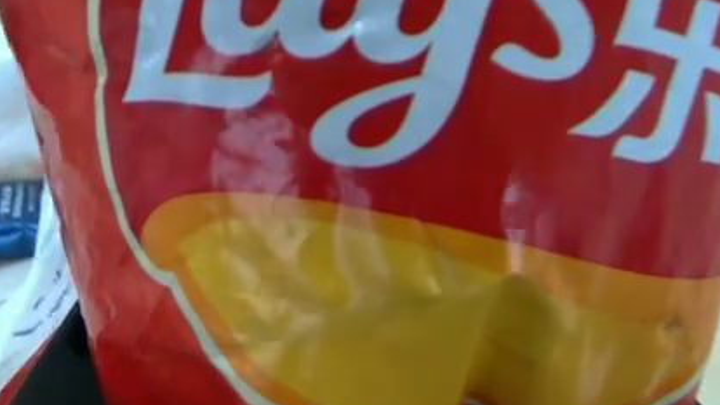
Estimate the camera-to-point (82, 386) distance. 71mm
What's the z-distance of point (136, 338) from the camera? 60mm
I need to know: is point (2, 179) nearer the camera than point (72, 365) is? no
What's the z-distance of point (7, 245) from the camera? 337mm
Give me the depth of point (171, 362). 59mm
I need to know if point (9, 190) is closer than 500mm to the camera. yes
